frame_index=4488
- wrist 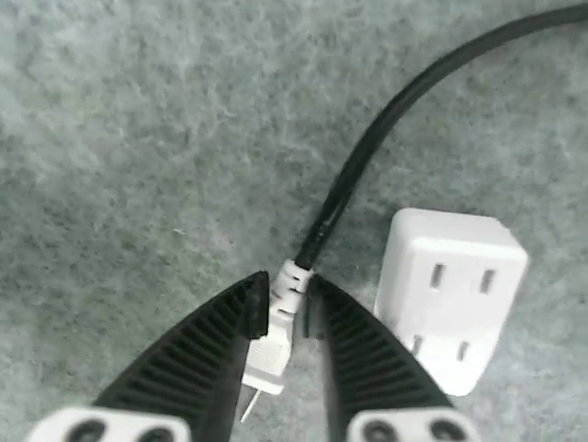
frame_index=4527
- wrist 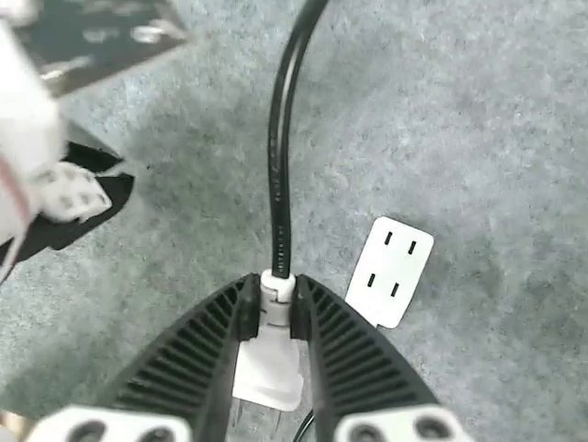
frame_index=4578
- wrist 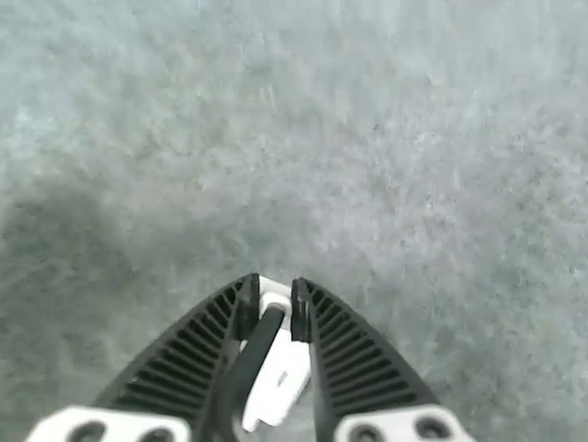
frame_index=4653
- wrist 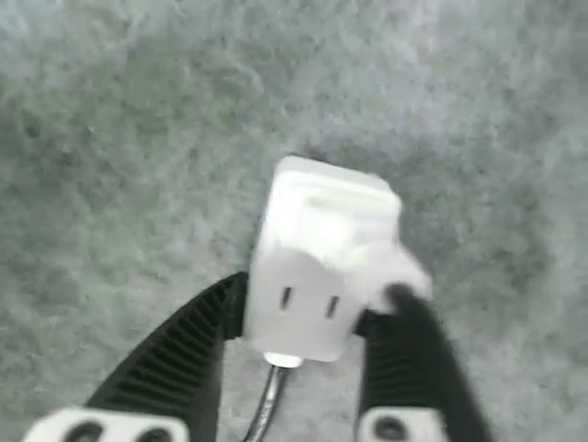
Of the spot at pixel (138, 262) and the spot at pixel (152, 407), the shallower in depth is the spot at pixel (152, 407).
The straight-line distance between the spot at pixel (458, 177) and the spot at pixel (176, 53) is 87 millimetres.
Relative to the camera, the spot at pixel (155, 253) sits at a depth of 132 millimetres.
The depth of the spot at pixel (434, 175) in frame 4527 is 229 millimetres.
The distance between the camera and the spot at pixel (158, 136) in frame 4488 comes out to 117 millimetres.
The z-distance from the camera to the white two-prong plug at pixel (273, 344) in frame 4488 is 130 millimetres.
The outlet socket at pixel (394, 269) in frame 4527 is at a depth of 223 millimetres.
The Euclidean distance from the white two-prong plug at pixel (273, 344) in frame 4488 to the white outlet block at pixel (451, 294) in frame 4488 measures 55 millimetres.
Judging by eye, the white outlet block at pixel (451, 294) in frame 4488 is 109 millimetres from the camera.
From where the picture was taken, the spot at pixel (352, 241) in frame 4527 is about 230 millimetres away.
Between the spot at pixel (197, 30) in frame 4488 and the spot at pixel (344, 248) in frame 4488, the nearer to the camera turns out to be the spot at pixel (197, 30) in frame 4488.
